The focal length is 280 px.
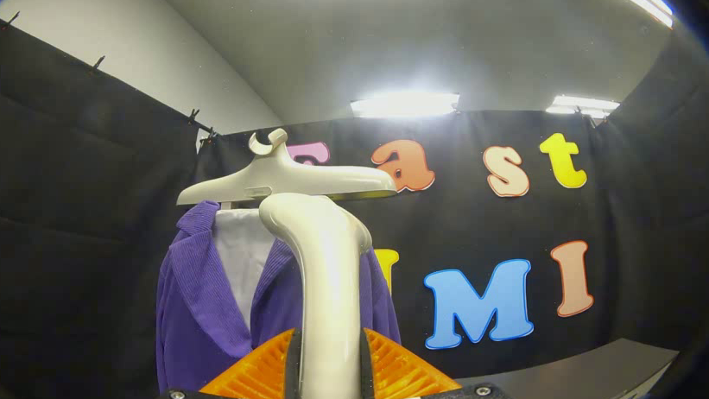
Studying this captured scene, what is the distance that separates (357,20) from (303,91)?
132.2 cm

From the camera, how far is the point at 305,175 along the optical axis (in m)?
0.432

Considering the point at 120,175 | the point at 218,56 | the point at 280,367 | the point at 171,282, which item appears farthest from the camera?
the point at 218,56

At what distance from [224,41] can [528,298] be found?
2.896 m

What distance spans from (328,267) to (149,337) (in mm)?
969

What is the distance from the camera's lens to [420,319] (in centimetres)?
79.9

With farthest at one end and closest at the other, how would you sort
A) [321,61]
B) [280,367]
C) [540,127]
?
[321,61] → [540,127] → [280,367]

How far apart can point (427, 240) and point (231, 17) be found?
2.342m

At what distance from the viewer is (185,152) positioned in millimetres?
1132

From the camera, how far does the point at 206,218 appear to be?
0.384 metres

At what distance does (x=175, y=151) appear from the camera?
41.92 inches

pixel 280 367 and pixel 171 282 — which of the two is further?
pixel 171 282

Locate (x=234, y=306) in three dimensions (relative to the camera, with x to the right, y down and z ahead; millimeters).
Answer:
(-159, 165, 332)

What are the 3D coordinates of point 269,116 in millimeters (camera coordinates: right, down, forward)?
(-1032, -1188, 3239)

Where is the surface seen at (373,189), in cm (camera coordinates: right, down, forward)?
(2.8, -1.7, 41.0)

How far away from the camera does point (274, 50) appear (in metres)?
2.233

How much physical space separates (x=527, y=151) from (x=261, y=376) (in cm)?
116.9

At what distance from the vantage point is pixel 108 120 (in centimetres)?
68.8

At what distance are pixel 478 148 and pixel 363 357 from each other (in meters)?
1.072

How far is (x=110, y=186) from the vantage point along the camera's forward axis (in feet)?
2.245

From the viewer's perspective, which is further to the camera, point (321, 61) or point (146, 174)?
point (321, 61)

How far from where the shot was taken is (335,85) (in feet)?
9.565

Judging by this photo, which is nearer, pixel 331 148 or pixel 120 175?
pixel 120 175
